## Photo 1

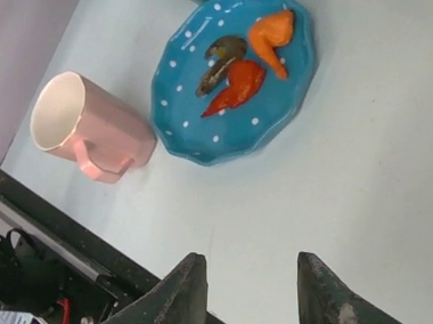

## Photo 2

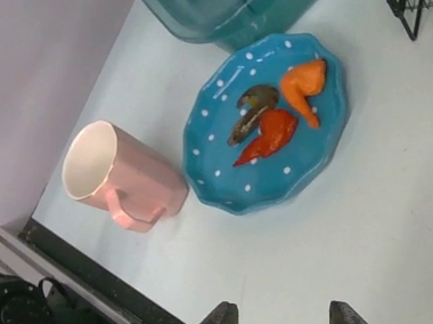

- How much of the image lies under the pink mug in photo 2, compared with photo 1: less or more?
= less
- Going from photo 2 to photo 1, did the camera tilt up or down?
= down
